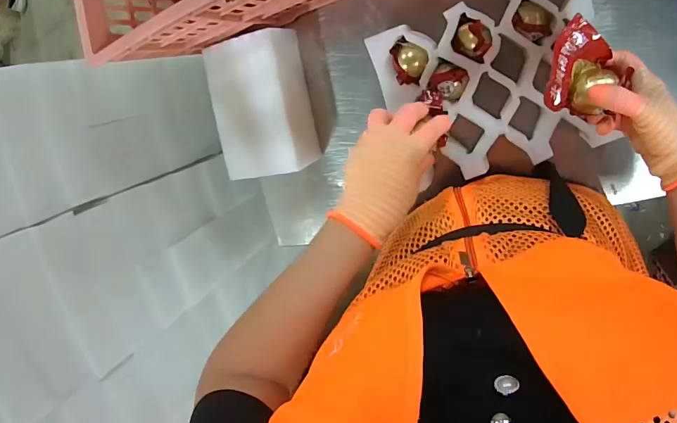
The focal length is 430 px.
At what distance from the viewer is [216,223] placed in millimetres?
843

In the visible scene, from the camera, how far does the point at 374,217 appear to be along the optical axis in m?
0.40

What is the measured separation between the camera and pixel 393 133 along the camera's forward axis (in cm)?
41.4

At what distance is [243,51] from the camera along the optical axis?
52.1cm

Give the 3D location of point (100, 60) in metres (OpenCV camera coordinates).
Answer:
(-0.262, -0.156, 0.399)

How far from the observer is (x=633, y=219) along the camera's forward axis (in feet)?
3.60

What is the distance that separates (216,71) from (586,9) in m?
0.47

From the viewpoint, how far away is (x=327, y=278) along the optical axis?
16.20 inches

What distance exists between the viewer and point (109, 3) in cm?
42.2

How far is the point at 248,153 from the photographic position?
0.57m

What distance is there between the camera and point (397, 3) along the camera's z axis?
514 millimetres

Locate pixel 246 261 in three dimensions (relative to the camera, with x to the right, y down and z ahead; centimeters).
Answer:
(-19.5, 10.8, 90.2)

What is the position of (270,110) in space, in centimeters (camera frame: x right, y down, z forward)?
(-8.7, -12.8, 53.9)
